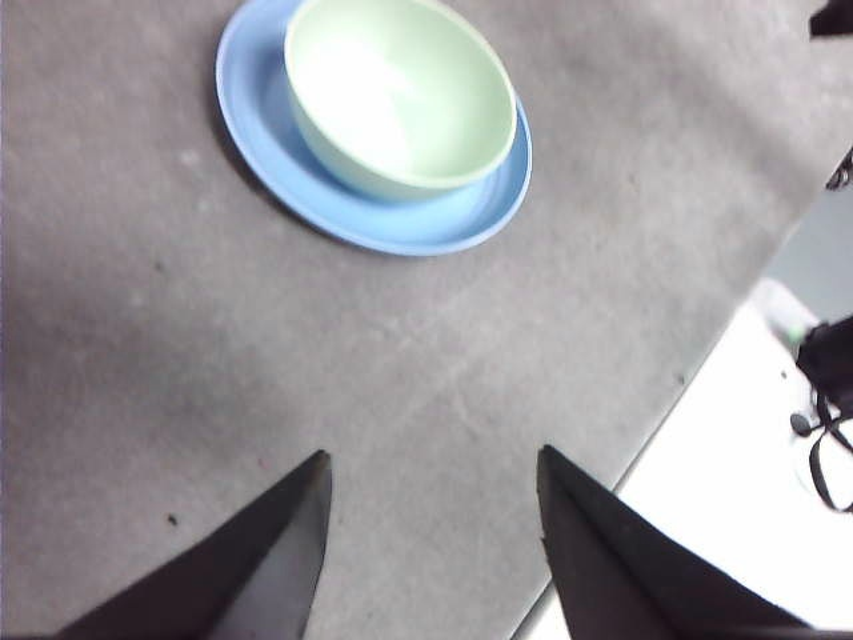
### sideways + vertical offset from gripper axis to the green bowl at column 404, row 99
0.9 inches left and 2.7 inches up

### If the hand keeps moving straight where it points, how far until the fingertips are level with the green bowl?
approx. 13.1 inches

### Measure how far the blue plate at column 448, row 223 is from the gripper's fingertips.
approx. 10.7 inches

